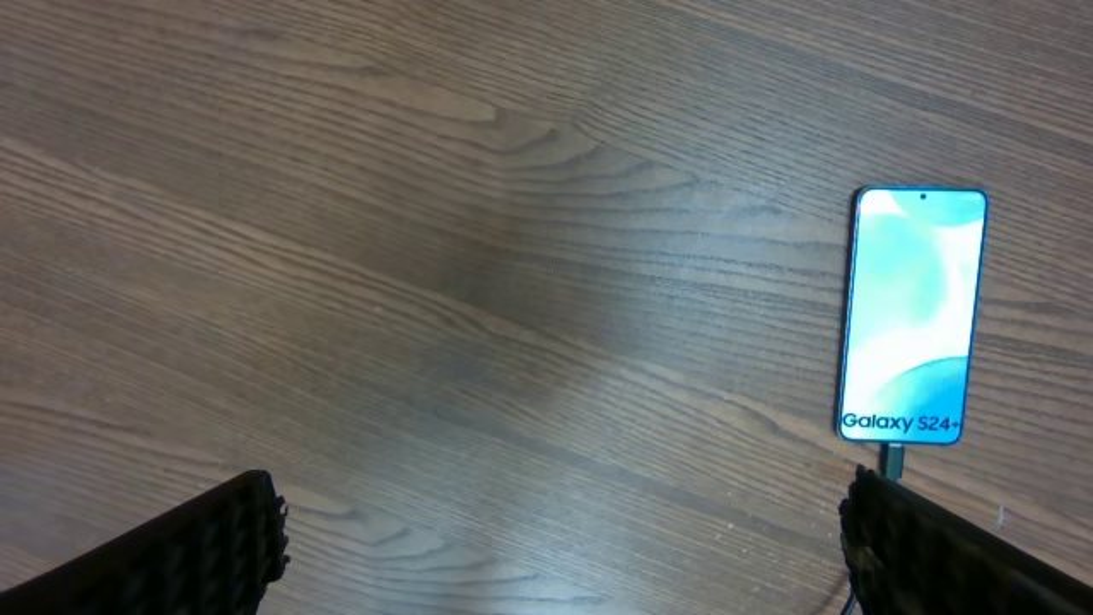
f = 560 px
the phone seen at (919, 224) measured width (centimeters): 7.7
the phone seen at (919, 224) real-world length (centimeters): 15.8
depth to the phone seen at (919, 224) (centimeters): 32.8
